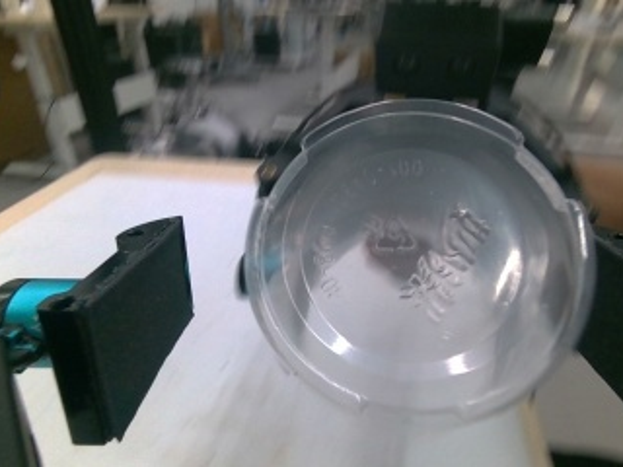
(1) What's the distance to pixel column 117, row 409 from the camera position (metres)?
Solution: 0.075 m
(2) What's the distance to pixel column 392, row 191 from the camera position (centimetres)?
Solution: 9.3 cm
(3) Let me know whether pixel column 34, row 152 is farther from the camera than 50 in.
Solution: yes
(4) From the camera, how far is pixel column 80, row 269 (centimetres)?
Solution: 41.1 cm
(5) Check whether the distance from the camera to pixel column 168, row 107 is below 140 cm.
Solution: no
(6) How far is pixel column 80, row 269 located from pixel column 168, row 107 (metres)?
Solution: 2.884 m
